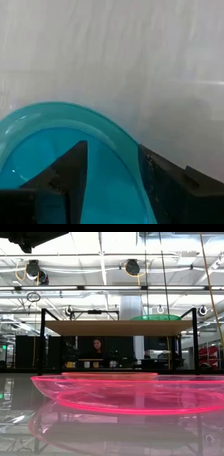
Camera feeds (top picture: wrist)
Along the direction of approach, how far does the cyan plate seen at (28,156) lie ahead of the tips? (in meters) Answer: 0.05 meters.
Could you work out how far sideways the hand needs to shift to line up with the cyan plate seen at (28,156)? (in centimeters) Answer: 6 centimeters to the left.
